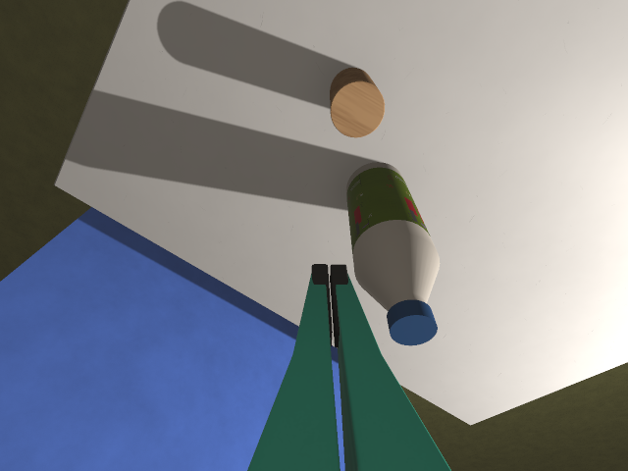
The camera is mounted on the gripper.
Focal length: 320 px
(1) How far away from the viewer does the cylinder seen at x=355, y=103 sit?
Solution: 9.8 inches
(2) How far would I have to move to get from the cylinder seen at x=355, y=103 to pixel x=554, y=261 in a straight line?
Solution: 14.2 inches
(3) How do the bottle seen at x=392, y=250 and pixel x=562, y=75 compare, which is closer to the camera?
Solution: the bottle seen at x=392, y=250
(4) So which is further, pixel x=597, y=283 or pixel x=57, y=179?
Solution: pixel x=597, y=283
